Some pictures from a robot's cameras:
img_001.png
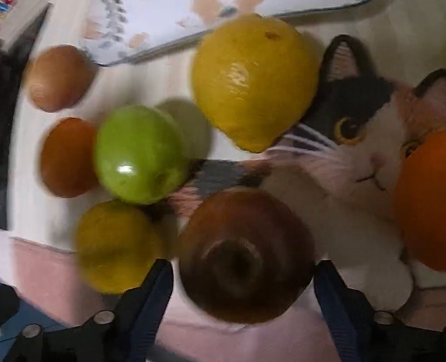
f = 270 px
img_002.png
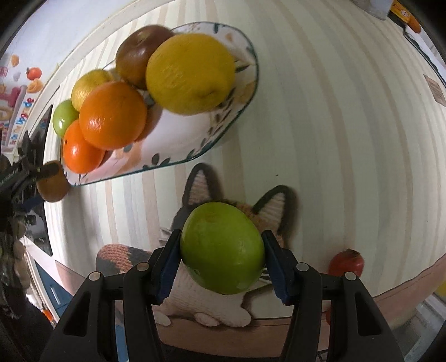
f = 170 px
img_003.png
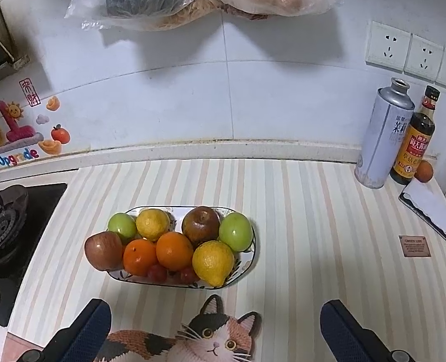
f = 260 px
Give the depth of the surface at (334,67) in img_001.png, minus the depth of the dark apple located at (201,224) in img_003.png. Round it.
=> -0.26m
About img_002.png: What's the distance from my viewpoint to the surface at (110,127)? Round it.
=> ~0.10m
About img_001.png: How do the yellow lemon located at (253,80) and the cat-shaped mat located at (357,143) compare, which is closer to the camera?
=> the yellow lemon
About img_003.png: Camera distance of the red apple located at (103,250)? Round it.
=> ~0.35m
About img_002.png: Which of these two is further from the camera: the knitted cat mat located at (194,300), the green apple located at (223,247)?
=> the knitted cat mat
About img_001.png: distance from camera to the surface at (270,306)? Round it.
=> ~0.09m
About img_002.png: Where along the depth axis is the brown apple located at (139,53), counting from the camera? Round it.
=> ~0.09m
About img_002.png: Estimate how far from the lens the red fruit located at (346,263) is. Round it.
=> ~0.09m
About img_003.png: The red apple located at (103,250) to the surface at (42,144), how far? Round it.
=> ~0.47m
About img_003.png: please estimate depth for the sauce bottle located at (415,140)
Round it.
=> ~0.43m
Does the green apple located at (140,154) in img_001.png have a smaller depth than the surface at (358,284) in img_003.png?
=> yes
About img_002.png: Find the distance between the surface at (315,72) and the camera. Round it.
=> ~0.11m
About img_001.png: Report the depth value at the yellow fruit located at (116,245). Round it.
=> ~0.14m
